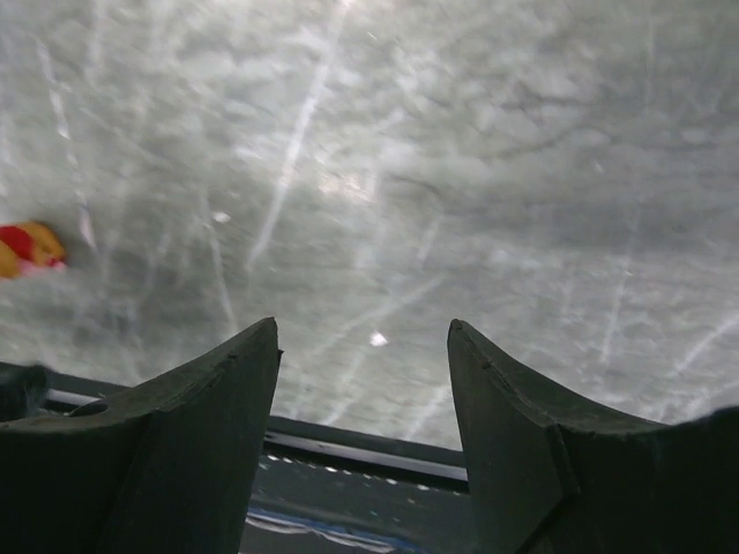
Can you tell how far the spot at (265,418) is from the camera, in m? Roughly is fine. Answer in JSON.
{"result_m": 0.13}
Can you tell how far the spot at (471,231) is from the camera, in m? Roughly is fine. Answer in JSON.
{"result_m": 0.21}
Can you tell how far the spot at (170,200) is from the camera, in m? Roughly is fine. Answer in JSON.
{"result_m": 0.24}
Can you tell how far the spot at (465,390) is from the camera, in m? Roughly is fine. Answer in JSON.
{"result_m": 0.12}
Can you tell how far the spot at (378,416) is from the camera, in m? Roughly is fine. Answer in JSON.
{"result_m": 0.28}
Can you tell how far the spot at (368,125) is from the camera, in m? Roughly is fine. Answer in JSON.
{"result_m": 0.20}
